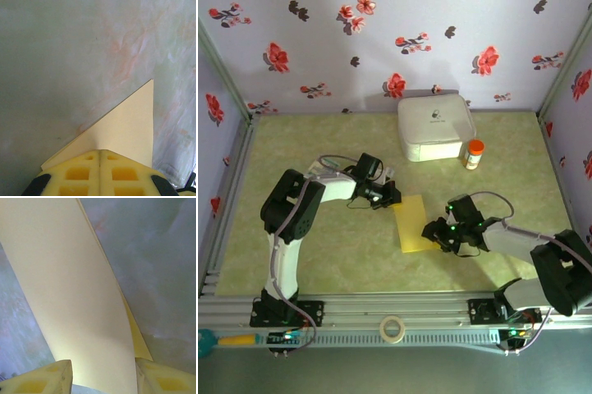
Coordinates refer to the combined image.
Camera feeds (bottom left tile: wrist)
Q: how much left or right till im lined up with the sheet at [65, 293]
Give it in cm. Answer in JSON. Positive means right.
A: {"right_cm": -2.4}
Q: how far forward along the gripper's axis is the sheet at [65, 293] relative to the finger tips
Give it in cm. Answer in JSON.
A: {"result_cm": 4.1}
